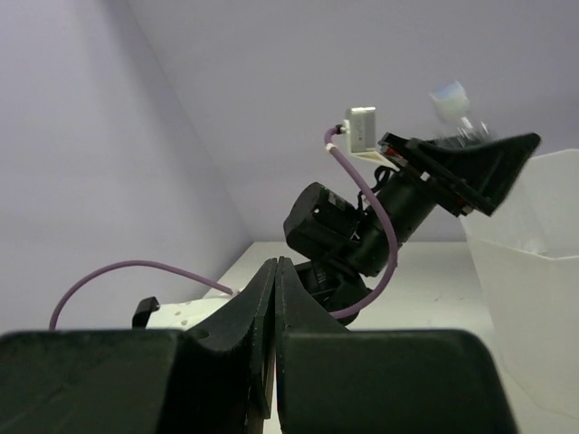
> Estimate the distance between the camera and pixel (536, 216).
48.0 cm.
> Estimate the distance between the camera and pixel (220, 69).
88.8 cm.
> Estimate the distance between the camera and pixel (455, 281).
71.6 cm.
> Estimate the distance between the camera and pixel (158, 357).
3.2 cm.
> Estimate the distance between the camera and pixel (447, 57).
62.8 cm.
> Estimate the distance between the camera and pixel (7, 316).
71.0 cm.
> Can you measure pixel (447, 57) to pixel (345, 197)?
39.6 cm.
